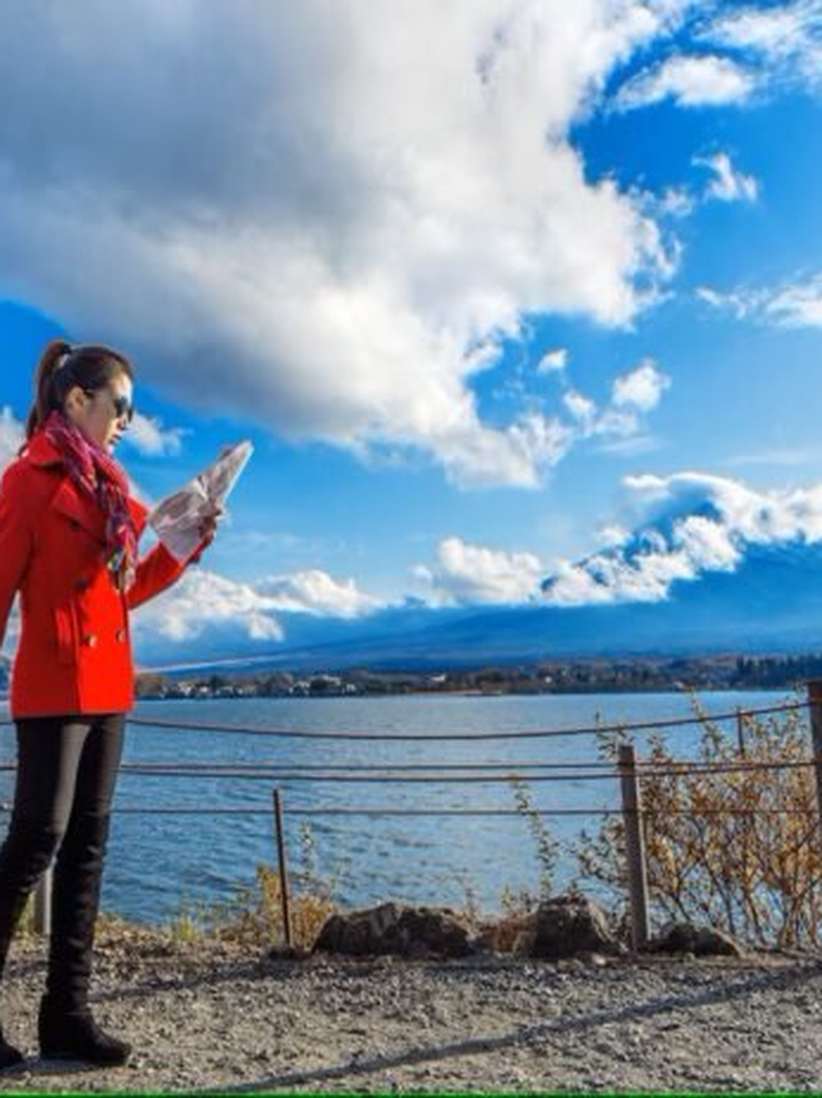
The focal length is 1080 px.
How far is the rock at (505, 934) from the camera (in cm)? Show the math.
Edges: (479, 935), (531, 935)
Actual span ≈ 24.8 cm
Span in pixels = 531 - 479 = 52 px
Distance = focal length × actual span / span in pixels = 1080 × 24.8 / 52 = 515.1 cm
